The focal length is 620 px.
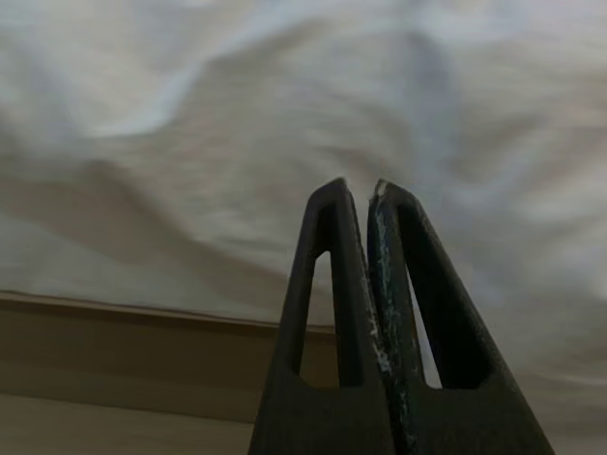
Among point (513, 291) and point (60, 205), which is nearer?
point (513, 291)

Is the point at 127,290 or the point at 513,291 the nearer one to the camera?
the point at 513,291

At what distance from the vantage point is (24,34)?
1.260 ft

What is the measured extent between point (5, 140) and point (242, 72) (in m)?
0.16

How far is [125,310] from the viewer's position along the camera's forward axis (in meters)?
0.56

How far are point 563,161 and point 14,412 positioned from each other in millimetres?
783

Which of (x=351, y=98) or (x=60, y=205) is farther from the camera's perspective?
(x=60, y=205)

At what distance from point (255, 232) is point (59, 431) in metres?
0.54

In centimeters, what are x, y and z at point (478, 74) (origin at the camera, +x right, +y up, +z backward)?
(8.6, 7.5, -30.3)

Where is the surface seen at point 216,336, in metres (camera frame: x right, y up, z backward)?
(-0.082, -0.103, -0.597)

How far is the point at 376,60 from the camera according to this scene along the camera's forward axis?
373 mm

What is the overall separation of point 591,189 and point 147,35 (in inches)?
10.76

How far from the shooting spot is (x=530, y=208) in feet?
1.02

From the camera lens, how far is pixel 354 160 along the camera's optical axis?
39.0 cm

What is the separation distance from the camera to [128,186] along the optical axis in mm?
406

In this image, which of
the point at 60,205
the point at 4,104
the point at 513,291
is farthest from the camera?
the point at 60,205

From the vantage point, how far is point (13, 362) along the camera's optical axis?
29.04 inches

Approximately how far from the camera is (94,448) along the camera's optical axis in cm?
79.3

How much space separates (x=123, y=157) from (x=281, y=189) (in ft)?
0.33

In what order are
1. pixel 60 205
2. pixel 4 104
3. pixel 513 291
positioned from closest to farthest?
pixel 513 291 < pixel 4 104 < pixel 60 205

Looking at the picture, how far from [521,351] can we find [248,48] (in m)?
0.24

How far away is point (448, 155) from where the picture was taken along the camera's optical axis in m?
0.32

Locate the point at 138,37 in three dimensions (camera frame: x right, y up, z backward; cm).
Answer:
(-10.2, 11.8, -39.0)
